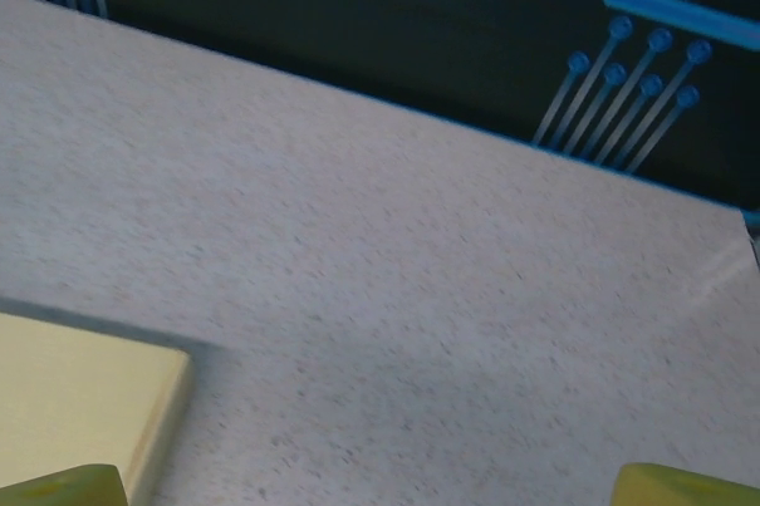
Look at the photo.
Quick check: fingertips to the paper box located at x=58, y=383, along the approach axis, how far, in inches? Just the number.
6.0

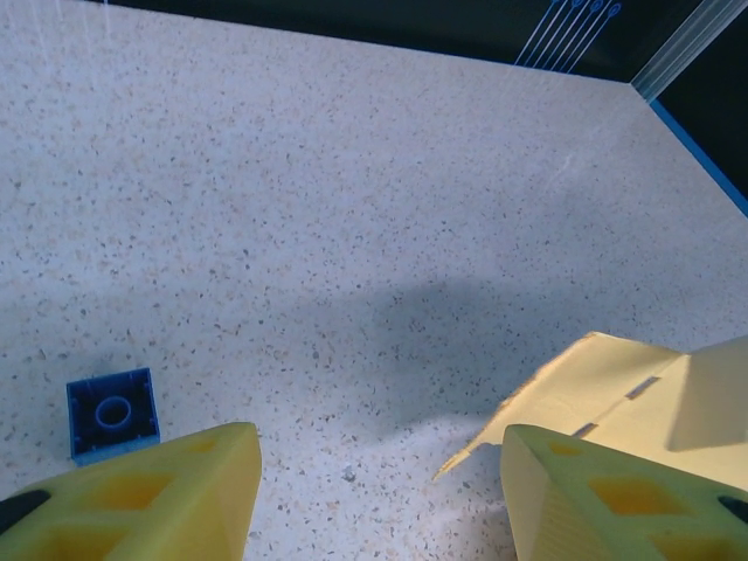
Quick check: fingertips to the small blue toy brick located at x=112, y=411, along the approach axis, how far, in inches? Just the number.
3.0

